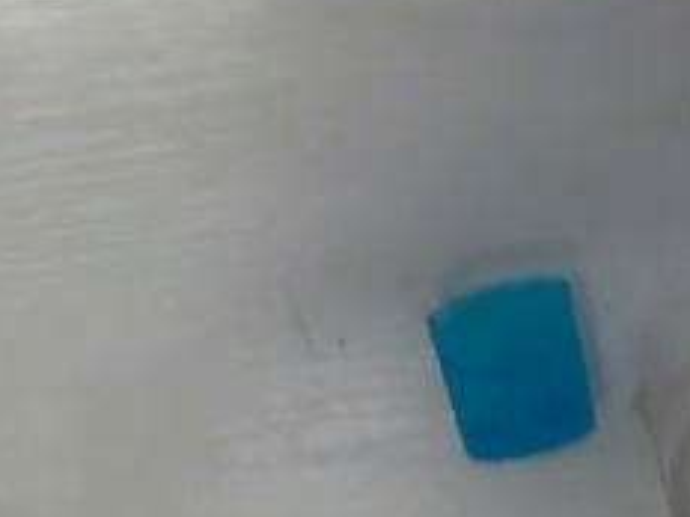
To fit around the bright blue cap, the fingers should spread 26 mm.
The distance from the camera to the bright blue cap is 216 mm.
